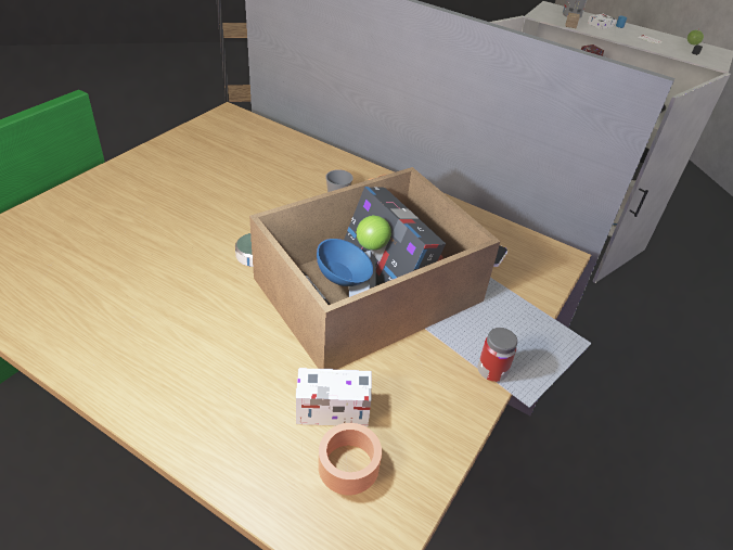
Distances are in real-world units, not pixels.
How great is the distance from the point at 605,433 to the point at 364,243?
4.367 feet

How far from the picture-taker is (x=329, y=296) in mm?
1285

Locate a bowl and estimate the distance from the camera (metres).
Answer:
(344, 263), 1.232 metres

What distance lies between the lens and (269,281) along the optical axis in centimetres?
122.8

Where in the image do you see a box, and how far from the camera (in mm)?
[333,397], 1012 mm

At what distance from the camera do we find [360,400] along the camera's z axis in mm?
1014

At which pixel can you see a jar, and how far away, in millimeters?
(498, 354), 1099 millimeters

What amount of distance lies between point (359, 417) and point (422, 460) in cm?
12.8

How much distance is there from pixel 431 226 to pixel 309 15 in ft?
2.48

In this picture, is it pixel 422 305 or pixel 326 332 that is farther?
pixel 422 305

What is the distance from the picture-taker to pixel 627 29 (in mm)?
2482

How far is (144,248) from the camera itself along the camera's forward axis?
4.472ft

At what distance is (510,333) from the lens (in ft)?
3.66

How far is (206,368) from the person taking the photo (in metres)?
1.14

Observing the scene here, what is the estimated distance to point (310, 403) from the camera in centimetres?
101.8

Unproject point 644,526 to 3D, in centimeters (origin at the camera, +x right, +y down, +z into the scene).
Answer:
(84.0, 76.0, 182.1)

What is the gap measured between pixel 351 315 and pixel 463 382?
26.2 cm

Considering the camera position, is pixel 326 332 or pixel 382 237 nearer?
pixel 326 332

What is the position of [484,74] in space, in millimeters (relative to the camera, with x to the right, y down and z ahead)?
(293, -500, 1485)

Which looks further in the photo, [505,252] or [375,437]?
[505,252]
